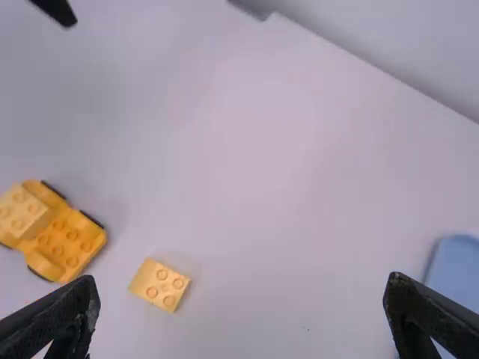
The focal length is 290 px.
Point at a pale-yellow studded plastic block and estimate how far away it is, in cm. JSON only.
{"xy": [157, 283], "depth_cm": 24.9}
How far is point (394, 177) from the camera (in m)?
0.344
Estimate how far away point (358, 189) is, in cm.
33.2
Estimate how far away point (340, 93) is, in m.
0.383
